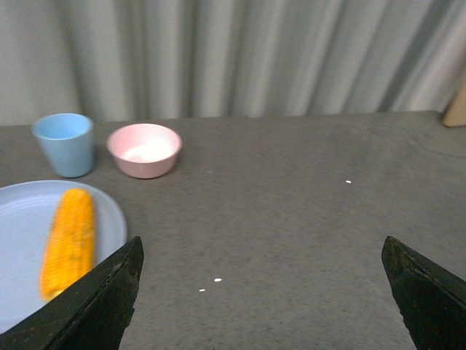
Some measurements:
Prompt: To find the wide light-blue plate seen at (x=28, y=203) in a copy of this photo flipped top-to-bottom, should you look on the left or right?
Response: left

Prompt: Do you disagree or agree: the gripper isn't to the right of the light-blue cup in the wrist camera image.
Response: disagree

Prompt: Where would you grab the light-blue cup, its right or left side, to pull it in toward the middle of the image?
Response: right

